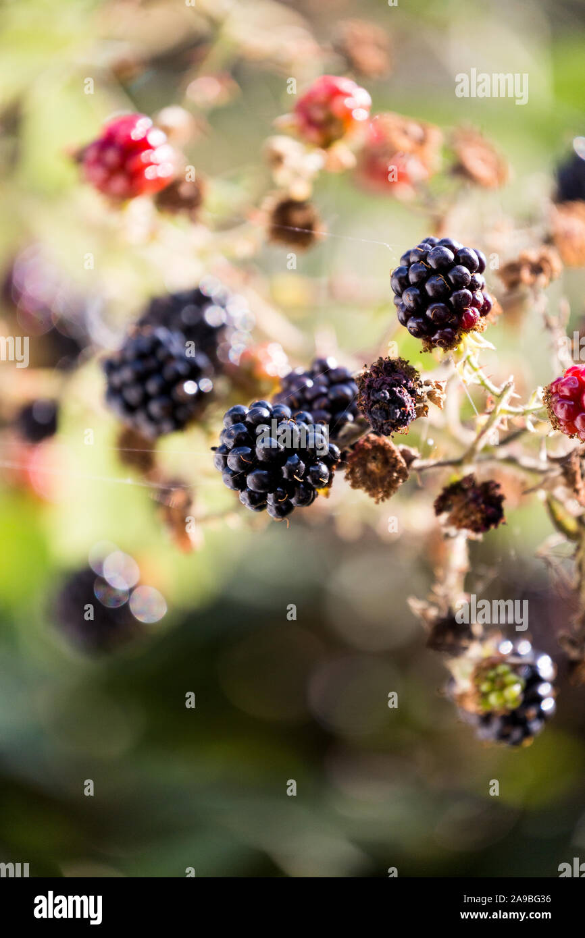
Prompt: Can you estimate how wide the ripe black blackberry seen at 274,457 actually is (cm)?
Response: 1.7 cm

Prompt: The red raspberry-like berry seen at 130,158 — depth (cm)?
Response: 19.3 cm

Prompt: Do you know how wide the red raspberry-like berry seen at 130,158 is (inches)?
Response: 0.7 in

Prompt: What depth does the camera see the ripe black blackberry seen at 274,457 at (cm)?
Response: 13.3 cm

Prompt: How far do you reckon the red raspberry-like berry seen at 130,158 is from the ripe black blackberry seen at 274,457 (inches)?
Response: 3.6 in

